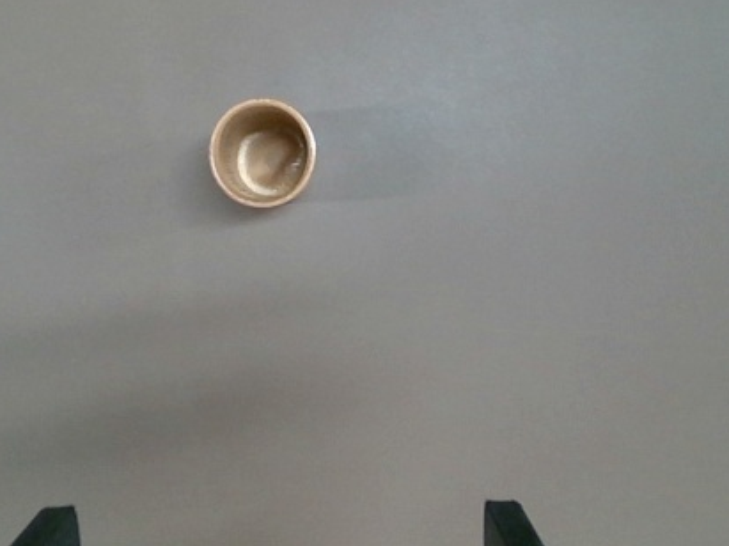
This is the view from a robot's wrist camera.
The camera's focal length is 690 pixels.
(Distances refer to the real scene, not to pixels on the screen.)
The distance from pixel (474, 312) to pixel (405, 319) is 66 millimetres.
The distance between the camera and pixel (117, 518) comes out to 666 millimetres.
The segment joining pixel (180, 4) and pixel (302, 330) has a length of 318 millimetres.
